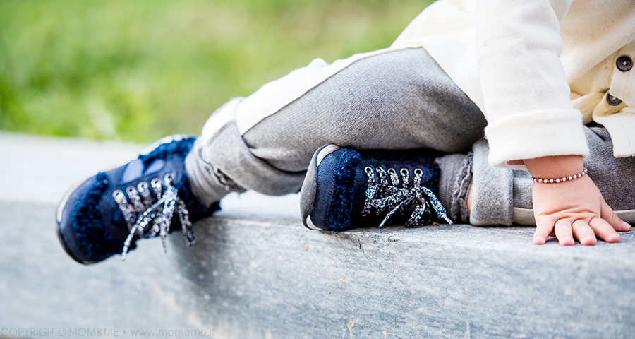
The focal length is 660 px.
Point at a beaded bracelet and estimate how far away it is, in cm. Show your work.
Pixel: (559, 179)
Edges: (533, 181), (585, 174)
Apparent size = sqrt((585 - 533)^2 + (181 - 174)^2) = 52 px
Physical size: about 3.9 cm
Distance = focal length * physical size / apparent size = 660 * 3.9 / 52 = 49.5 cm
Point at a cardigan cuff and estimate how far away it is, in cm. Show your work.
Pixel: (535, 136)
Edges: (489, 143), (583, 130)
Apparent size = sqrt((583 - 489)^2 + (143 - 130)^2) = 95 px
Physical size: about 6.9 cm
Distance = focal length * physical size / apparent size = 660 * 6.9 / 95 = 47.9 cm
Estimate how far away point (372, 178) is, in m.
0.57
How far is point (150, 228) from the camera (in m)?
0.66
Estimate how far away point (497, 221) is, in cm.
55.2
